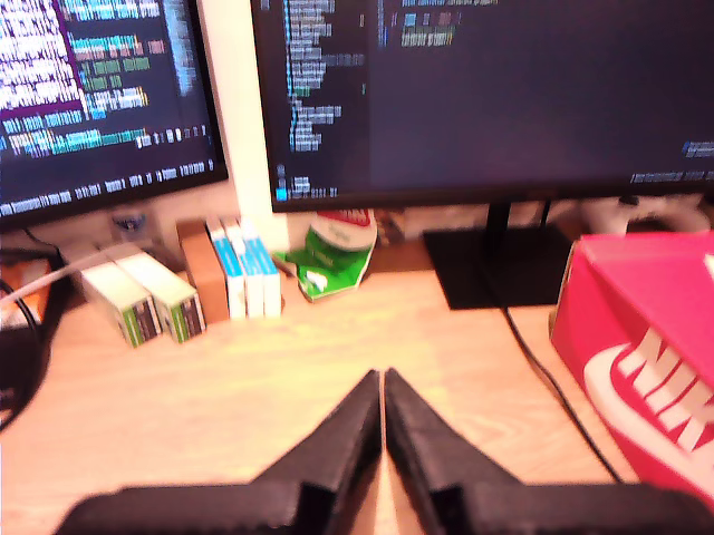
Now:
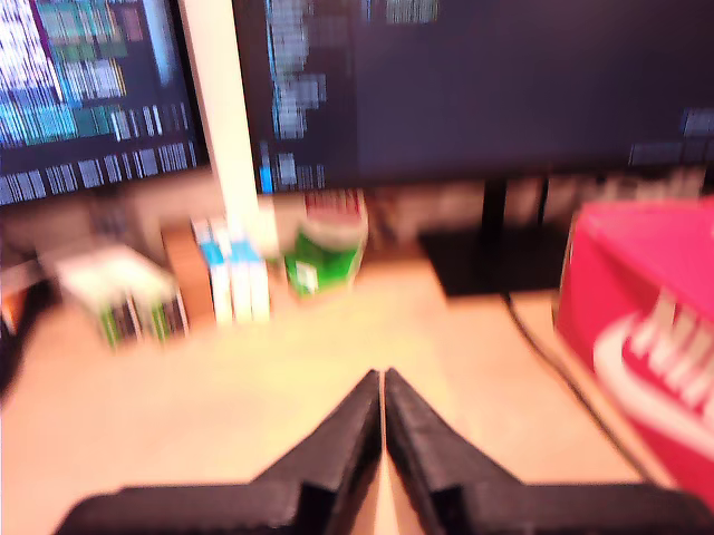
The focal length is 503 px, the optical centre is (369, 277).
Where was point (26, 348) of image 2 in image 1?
[51, 338]
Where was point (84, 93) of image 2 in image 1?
[107, 104]
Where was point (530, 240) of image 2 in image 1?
[532, 246]
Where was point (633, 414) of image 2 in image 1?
[615, 430]
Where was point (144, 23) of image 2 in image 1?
[166, 37]
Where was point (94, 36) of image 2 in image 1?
[117, 50]
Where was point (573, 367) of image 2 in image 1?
[564, 381]
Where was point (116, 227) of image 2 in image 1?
[136, 230]
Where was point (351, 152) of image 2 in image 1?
[363, 165]
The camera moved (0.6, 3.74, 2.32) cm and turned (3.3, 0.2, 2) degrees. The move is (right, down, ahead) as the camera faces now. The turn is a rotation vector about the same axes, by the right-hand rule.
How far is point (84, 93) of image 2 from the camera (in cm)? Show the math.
In image 1: (107, 104)
Lens distortion: small
Corrected for the turn = (107, 104) rotated by (-3.3, -0.2, -2) degrees = (104, 145)
Parallax in y = 145 - 93 = 52 px
Pixels from centre = 145 - 277 = -132 px
Depth = (focal length * move down - pixels from centre * move ahead) / parallax = (503 * 3.74 - (-132) * 2.32) / 52 = (1881.22 - (-306.24)) / 52 = 2187.46 / 52 = 42.1 cm
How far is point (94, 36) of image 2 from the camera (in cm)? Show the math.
In image 1: (117, 50)
Lens distortion: small
Corrected for the turn = (117, 50) rotated by (-3.3, -0.2, -2) degrees = (114, 92)
Parallax in y = 92 - 36 = 56 px
Pixels from centre = 92 - 277 = -185 px
Depth = (focal length * move down - pixels from centre * move ahead) / parallax = (503 * 3.74 - (-185) * 2.32) / 56 = (1881.22 - (-429.2)) / 56 = 2310.42 / 56 = 41.3 cm
